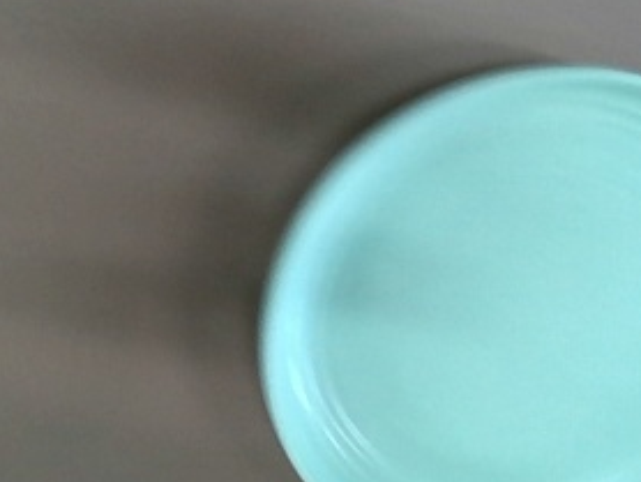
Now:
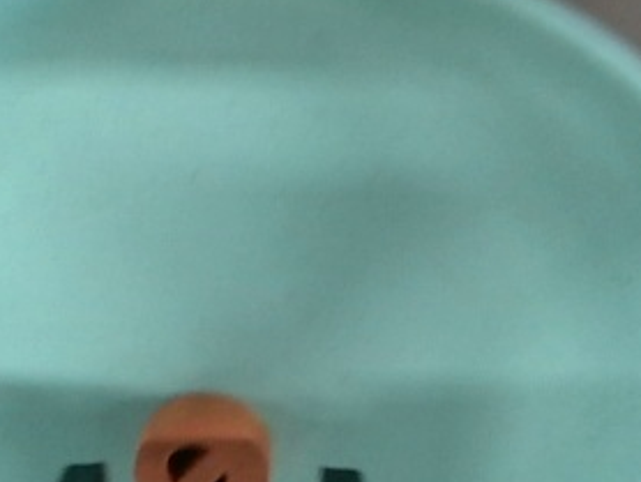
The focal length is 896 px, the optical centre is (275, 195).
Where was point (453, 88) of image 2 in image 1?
out of view
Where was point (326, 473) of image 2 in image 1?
on the gripper
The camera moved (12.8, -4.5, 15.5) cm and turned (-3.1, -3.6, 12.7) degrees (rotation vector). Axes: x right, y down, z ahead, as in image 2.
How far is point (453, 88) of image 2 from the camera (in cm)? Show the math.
Same point in image 1: out of view, so can't triangulate
Depth ≈ 14.1 cm
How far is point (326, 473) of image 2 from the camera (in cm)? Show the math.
Same point in image 1: it moves with the camera, so can't triangulate
Depth ≈ 15.4 cm
